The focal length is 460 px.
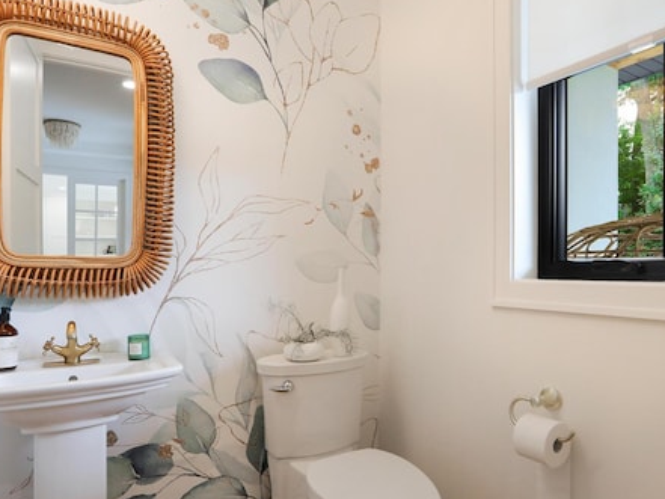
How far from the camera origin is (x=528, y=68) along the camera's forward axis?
149 centimetres

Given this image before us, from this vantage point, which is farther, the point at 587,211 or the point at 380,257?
the point at 380,257

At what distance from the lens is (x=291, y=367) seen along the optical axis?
5.21ft

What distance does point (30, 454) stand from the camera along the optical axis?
1.40 meters

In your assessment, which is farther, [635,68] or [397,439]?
[397,439]

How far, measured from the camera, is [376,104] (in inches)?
82.7

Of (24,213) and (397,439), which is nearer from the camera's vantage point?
(24,213)

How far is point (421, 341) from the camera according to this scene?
5.98 ft

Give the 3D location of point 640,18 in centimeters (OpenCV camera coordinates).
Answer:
(79, -59, 121)

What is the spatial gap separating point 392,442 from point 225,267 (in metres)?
1.04

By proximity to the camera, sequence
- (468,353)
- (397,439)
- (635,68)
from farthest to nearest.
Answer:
(397,439), (468,353), (635,68)

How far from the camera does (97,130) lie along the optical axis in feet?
5.03

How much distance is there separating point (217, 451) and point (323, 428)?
41 centimetres

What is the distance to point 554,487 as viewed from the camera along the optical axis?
4.10 ft

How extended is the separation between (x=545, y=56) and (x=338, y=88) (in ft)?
2.78

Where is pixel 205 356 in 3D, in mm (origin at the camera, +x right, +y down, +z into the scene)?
(-462, 395, 1672)

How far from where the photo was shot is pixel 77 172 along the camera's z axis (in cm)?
151

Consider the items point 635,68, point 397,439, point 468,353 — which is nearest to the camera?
point 635,68

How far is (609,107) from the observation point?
1414 mm

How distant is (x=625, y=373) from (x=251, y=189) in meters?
1.36

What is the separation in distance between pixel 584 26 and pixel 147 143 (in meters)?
1.38

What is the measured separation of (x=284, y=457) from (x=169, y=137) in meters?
1.18

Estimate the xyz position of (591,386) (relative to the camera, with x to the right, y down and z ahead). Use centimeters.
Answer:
(71, 38, 123)
